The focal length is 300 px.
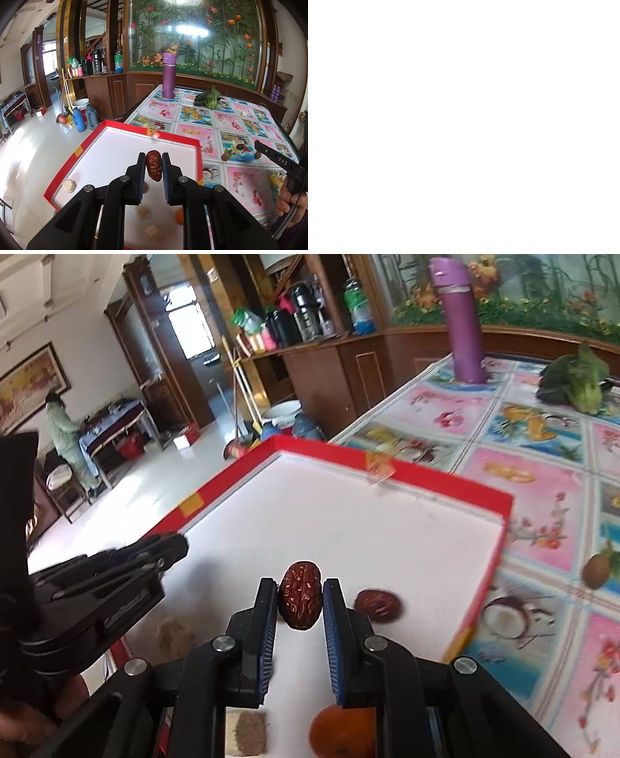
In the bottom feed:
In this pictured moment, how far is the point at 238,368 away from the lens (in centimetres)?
190.6

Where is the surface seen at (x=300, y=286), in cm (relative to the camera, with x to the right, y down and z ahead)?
(-4.2, -133.4, 143.3)

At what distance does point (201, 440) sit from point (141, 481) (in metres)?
0.823

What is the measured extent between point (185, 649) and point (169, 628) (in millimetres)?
19

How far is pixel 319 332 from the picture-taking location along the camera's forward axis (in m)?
1.571

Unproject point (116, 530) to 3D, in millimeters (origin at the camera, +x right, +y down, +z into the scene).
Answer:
(-1591, 202, 2067)

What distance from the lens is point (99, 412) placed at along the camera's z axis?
347.4cm

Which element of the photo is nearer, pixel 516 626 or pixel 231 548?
pixel 516 626

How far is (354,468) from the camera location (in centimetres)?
28.0

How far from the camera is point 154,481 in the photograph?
2.599 metres

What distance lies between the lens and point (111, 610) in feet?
0.330

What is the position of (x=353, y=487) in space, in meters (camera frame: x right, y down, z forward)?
(0.040, -0.017, 0.271)

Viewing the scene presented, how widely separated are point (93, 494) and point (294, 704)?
3933 mm

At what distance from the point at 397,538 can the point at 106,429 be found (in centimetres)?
371.6

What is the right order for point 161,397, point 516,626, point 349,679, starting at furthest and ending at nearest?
1. point 161,397
2. point 516,626
3. point 349,679

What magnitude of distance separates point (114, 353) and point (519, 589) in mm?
5336

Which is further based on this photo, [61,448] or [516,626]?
[61,448]

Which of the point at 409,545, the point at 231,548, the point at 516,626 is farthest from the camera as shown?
the point at 231,548

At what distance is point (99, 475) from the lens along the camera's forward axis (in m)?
2.981

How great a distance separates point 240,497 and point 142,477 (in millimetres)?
3099

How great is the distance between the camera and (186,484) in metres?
2.284

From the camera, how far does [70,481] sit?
2739mm

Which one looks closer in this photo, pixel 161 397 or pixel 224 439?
pixel 224 439
